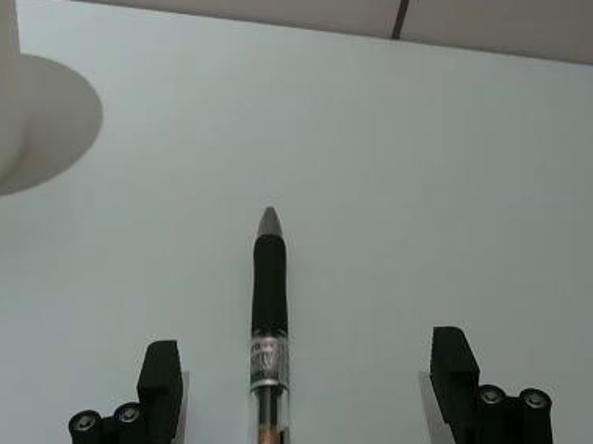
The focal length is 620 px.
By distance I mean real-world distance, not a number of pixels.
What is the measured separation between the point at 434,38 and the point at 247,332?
19.9cm

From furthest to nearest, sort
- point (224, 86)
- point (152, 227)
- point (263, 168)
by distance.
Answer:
1. point (224, 86)
2. point (263, 168)
3. point (152, 227)

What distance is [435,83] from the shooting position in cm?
30.8

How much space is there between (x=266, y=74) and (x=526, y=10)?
142mm

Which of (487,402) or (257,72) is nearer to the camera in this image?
(487,402)

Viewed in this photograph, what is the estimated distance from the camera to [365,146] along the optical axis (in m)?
0.275

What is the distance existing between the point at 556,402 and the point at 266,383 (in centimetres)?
10.3

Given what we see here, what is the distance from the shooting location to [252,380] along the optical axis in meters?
0.193

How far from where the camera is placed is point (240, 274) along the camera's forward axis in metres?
0.230

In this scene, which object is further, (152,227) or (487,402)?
(152,227)

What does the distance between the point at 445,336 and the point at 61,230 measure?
144 mm

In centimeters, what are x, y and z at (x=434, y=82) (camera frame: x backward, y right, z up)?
(-30.9, 7.0, 7.1)

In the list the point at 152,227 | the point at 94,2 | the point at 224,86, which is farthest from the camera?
the point at 94,2

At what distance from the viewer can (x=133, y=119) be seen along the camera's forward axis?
0.875ft

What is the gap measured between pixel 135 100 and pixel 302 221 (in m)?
0.096

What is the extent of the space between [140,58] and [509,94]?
0.609ft

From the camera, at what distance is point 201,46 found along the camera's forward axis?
0.998 feet

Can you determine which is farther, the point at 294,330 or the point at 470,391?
the point at 294,330

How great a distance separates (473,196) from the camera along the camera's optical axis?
267mm

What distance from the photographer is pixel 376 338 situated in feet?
0.730

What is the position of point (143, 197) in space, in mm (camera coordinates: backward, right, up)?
(-243, -61, 10)

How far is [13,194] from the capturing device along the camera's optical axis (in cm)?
23.6

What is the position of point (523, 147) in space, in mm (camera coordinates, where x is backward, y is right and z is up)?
(-288, 107, 35)
